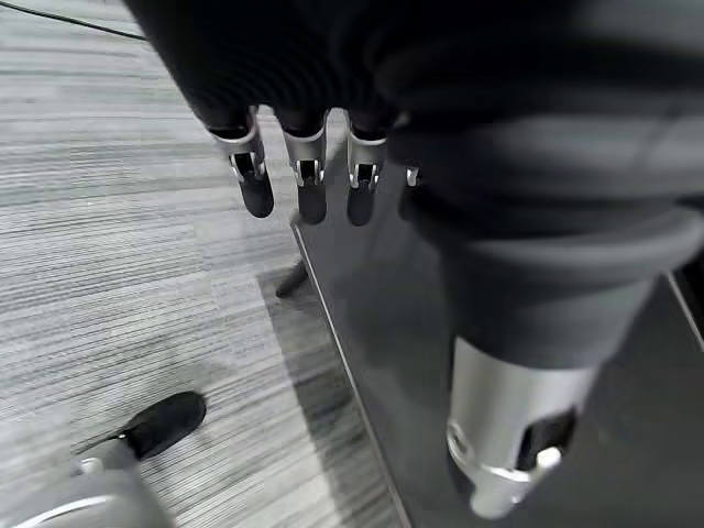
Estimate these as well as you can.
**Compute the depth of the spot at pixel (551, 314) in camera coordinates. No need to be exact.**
Roughly 7 cm from the viewpoint.

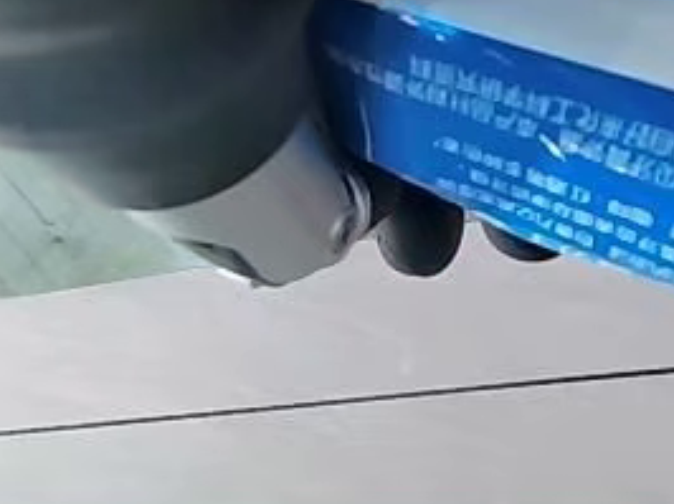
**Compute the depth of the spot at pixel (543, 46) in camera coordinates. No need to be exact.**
Roughly 9 cm from the viewpoint.

